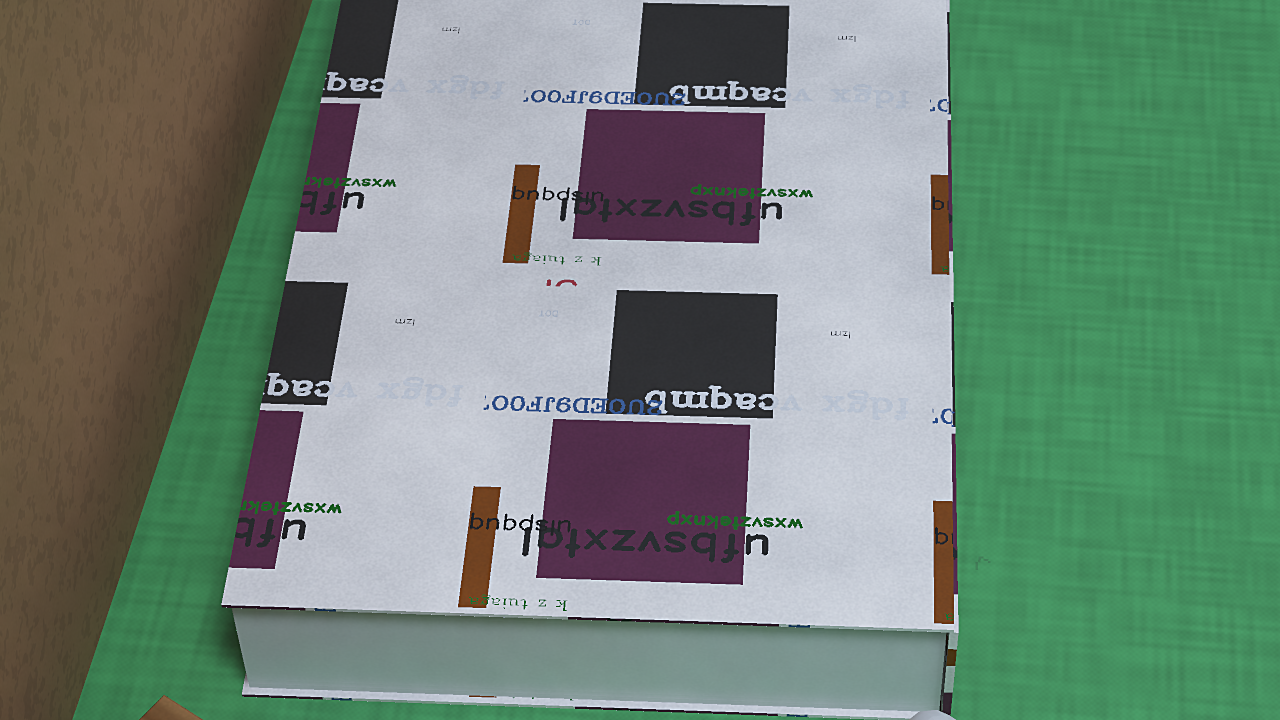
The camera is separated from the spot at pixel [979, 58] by 80 cm.
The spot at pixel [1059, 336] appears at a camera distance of 73 cm.
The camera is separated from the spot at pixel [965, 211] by 76 cm.
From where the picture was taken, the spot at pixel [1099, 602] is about 68 cm away.
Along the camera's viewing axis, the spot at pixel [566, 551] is 65 cm out.
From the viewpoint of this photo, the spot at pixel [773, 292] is 70 cm away.
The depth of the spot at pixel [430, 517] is 65 cm.
